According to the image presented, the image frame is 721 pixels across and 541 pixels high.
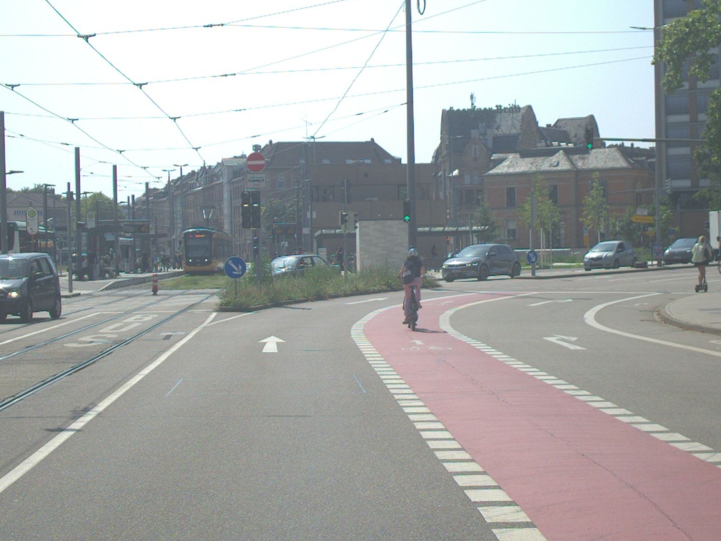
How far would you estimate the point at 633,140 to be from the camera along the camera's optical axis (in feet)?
190

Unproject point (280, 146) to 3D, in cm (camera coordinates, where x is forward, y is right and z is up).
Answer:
(4556, -233, 357)

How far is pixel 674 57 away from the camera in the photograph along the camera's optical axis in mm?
54246

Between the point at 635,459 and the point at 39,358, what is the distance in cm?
1370

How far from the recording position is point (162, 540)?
8441mm

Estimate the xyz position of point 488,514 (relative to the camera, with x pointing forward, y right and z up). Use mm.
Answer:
(9040, 736, -1392)

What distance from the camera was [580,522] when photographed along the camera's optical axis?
8.84 m

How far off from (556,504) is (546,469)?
1654 millimetres

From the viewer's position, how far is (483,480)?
10468 mm

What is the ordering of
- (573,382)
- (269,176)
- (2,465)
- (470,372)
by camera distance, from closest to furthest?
(2,465) → (573,382) → (470,372) → (269,176)

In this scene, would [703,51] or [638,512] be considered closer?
[638,512]

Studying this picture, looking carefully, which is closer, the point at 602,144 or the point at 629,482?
the point at 629,482

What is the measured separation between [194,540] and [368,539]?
3.01ft

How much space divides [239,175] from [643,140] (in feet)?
61.3

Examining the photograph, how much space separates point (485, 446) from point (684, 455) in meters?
1.59

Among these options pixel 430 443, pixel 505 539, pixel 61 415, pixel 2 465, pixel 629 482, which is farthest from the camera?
pixel 61 415

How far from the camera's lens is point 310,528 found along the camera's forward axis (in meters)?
8.69

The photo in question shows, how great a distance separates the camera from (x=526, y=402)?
15.9 metres

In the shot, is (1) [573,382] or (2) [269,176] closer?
(1) [573,382]

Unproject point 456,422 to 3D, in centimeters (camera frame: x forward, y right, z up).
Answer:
(1400, 85, -135)

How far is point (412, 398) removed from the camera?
1664 cm

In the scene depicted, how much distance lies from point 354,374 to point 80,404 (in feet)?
15.9

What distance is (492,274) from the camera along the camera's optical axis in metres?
68.2
